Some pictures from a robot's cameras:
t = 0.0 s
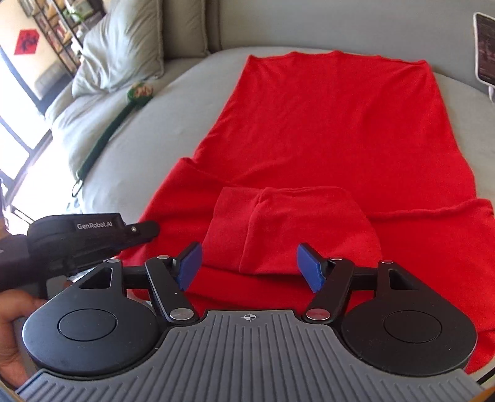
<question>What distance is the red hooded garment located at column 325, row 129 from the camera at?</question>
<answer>The camera sees the red hooded garment located at column 325, row 129 at a depth of 29.3 cm.</answer>
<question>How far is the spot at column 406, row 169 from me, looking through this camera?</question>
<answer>The spot at column 406, row 169 has a depth from the camera of 22.7 cm.</answer>
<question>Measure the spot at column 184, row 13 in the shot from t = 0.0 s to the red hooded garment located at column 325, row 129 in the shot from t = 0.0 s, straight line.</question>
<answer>Straight-line distance, the spot at column 184, row 13 in the shot from t = 0.0 s to the red hooded garment located at column 325, row 129 in the shot from t = 0.0 s: 64.0 cm.</answer>
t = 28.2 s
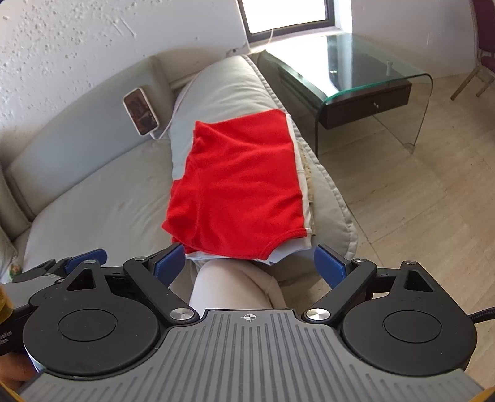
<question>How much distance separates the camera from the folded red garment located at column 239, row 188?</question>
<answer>By my estimate, the folded red garment located at column 239, row 188 is 36.1 cm from the camera.</answer>
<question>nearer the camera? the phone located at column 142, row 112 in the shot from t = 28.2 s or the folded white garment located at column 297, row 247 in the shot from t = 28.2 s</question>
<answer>Between the phone located at column 142, row 112 in the shot from t = 28.2 s and the folded white garment located at column 297, row 247 in the shot from t = 28.2 s, the lens is nearest to the folded white garment.</answer>
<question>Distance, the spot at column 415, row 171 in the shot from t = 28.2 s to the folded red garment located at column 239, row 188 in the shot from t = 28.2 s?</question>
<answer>Straight-line distance, the spot at column 415, row 171 in the shot from t = 28.2 s to the folded red garment located at column 239, row 188 in the shot from t = 28.2 s: 87.8 cm.</answer>
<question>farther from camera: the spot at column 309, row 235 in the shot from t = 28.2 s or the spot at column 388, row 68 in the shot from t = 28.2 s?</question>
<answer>Of the spot at column 309, row 235 in the shot from t = 28.2 s and the spot at column 388, row 68 in the shot from t = 28.2 s, the one farther from the camera is the spot at column 388, row 68 in the shot from t = 28.2 s.</answer>
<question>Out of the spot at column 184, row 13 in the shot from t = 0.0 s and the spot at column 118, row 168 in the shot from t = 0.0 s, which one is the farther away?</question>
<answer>Between the spot at column 184, row 13 in the shot from t = 0.0 s and the spot at column 118, row 168 in the shot from t = 0.0 s, the object deeper in the scene is the spot at column 184, row 13 in the shot from t = 0.0 s.</answer>
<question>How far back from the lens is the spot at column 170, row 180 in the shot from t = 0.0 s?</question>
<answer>The spot at column 170, row 180 in the shot from t = 0.0 s lies at roughly 25.4 cm from the camera.</answer>
